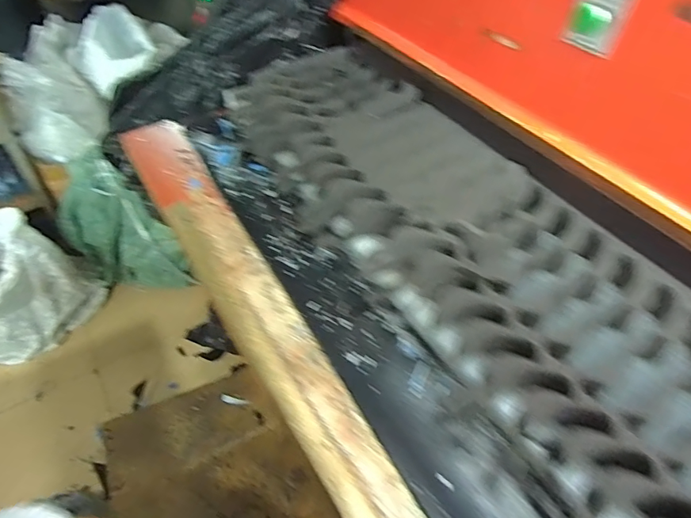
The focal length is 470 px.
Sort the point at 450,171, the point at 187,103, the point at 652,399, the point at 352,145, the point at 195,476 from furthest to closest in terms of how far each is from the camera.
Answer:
the point at 195,476, the point at 187,103, the point at 352,145, the point at 450,171, the point at 652,399

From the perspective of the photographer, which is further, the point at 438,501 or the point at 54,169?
the point at 54,169

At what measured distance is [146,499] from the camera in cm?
128.7

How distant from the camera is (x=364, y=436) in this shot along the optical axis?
0.57 m

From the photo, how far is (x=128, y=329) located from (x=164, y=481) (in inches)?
24.90

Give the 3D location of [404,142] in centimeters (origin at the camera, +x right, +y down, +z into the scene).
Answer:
(9.6, -19.4, 78.8)

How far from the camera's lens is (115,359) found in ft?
5.45

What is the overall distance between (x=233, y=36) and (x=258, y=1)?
0.291ft

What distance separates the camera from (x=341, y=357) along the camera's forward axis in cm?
64.9

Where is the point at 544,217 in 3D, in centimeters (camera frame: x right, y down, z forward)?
(29.9, -6.3, 73.4)

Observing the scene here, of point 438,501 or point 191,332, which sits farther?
point 191,332

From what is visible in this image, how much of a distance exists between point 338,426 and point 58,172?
4.877 ft

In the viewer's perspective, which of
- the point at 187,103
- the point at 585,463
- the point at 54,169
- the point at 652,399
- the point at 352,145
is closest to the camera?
the point at 585,463

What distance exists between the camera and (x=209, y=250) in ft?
2.39

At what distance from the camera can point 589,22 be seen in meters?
0.60

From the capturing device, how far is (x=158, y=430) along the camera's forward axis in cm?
138.5

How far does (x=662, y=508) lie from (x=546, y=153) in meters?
0.47

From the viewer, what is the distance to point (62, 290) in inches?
63.66

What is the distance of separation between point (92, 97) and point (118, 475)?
4.604 ft

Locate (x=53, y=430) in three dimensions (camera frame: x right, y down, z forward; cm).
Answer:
(-98.2, 57.7, 150.8)

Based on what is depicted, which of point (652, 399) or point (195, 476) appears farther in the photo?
point (195, 476)

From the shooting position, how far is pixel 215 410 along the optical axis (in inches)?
58.22

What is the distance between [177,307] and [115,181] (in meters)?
0.52
